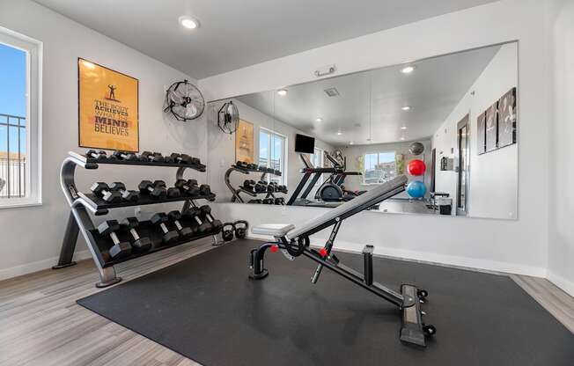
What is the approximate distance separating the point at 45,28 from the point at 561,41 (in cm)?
502

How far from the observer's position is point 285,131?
13.1 ft

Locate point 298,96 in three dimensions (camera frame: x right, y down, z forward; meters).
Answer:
(0.18, -1.33, 3.70)

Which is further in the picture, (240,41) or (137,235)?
(240,41)

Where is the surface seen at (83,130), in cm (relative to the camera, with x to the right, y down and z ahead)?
(-242, -62, 286)

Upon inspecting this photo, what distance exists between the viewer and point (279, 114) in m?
3.93

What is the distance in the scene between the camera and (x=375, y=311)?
1.74 m

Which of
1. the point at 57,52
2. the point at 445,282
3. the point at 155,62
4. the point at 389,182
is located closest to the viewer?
the point at 389,182

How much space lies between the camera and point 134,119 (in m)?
3.38

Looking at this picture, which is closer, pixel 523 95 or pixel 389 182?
pixel 389 182

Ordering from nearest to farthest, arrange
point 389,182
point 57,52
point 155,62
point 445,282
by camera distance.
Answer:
1. point 389,182
2. point 445,282
3. point 57,52
4. point 155,62

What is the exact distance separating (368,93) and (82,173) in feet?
12.3

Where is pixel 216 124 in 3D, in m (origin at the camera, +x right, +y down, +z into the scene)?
(-1.30, -1.08, 4.43)

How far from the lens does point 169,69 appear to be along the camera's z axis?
392cm

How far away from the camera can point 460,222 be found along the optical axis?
264 cm

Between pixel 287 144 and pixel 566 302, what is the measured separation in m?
3.40

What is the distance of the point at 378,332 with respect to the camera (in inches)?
59.4

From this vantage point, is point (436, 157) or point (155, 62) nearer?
point (436, 157)

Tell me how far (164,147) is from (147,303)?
2.62m

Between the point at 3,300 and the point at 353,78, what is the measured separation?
411 centimetres

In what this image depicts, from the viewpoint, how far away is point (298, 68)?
3.56 metres

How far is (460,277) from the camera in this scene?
7.69 ft

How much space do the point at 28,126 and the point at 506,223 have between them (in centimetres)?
500
